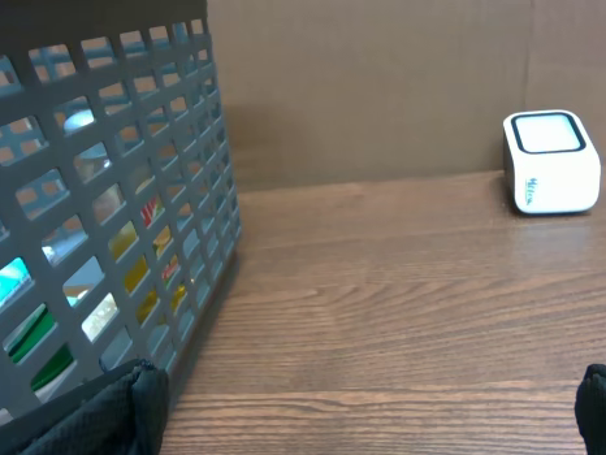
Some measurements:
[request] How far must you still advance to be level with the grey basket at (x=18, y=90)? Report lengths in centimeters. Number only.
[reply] 10.1
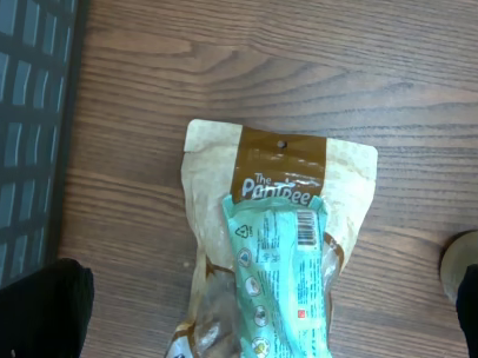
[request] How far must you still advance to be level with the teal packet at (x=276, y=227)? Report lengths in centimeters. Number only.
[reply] 14.3
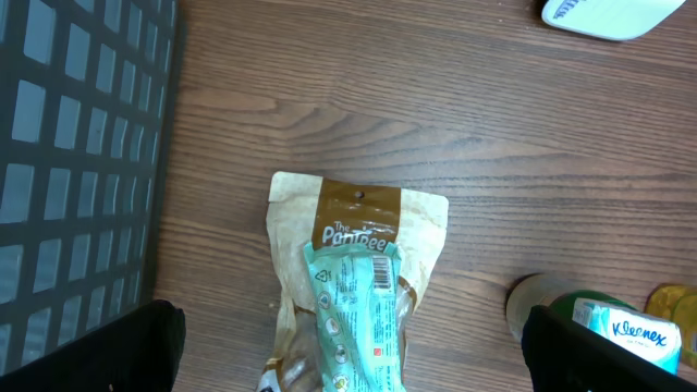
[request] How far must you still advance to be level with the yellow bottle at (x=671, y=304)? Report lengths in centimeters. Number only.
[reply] 15.3
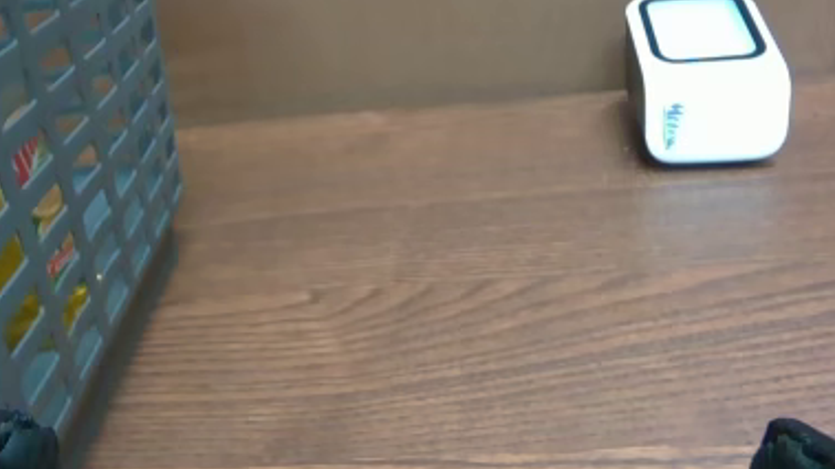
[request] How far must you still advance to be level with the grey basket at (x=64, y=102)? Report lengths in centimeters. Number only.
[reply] 20.2
